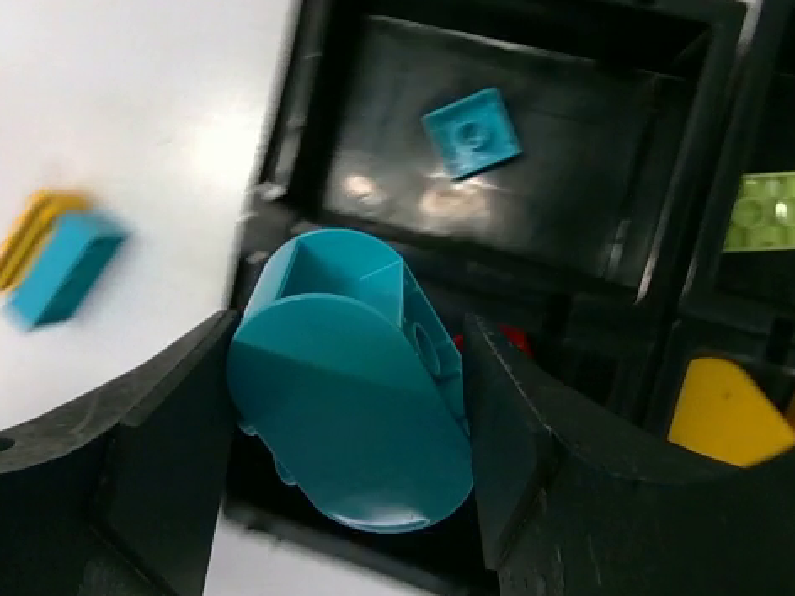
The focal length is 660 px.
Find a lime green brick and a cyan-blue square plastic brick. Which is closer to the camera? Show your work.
Lime green brick: at (784, 209), depth: about 27.2 cm
Cyan-blue square plastic brick: at (472, 133), depth: about 30.1 cm
Comparison: 27.2 < 30.1
Answer: lime green brick
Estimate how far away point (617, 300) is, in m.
0.23
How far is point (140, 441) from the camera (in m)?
0.09
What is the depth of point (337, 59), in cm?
30.9
